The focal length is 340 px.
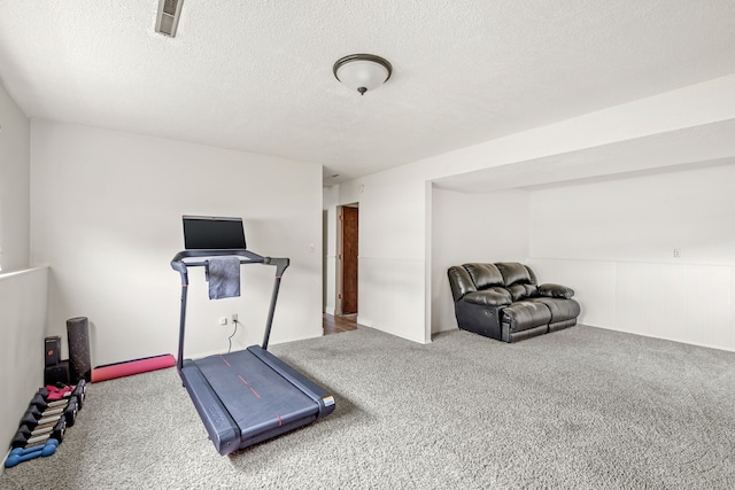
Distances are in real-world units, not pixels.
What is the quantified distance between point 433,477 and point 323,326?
140 inches

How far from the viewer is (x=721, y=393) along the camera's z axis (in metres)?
2.89

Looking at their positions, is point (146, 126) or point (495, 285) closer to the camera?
point (146, 126)

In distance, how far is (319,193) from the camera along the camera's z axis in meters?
4.76

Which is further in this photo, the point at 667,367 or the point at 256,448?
the point at 667,367

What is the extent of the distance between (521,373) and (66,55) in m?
4.28

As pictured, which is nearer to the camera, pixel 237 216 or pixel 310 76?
pixel 310 76

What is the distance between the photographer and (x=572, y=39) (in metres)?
1.84

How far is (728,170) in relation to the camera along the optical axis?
167 inches

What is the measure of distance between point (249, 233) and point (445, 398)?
2.85 meters

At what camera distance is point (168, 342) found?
11.9ft

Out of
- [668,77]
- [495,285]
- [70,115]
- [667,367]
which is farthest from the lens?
[495,285]

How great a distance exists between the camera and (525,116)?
2.94 metres

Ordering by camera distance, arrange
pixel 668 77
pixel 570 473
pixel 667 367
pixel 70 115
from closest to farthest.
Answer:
pixel 570 473 < pixel 668 77 < pixel 70 115 < pixel 667 367

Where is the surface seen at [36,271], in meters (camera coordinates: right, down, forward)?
(-2.57, 0.20, 2.63)

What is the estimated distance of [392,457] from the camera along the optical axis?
6.63ft

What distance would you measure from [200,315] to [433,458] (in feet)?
9.68

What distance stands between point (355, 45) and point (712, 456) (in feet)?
10.5

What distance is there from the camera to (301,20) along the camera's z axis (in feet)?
5.58

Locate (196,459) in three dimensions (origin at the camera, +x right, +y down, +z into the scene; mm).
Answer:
(-1015, 1278, 2021)

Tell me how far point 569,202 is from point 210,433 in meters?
5.98

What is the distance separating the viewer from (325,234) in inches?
255

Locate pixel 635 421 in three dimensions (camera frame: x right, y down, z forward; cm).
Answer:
(191, 126, 241)
